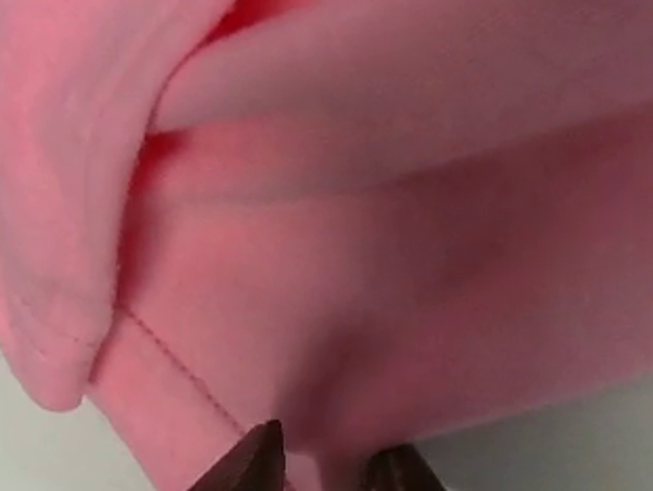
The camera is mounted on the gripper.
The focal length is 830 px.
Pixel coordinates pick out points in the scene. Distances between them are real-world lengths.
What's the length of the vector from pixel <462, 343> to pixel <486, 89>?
0.040 m
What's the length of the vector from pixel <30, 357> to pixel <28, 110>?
0.052 m
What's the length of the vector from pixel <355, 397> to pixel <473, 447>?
0.022 m
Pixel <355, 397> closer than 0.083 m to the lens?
Nope
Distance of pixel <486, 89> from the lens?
0.096 m
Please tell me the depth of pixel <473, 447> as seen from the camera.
0.136 m
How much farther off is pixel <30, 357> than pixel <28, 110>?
0.031 m
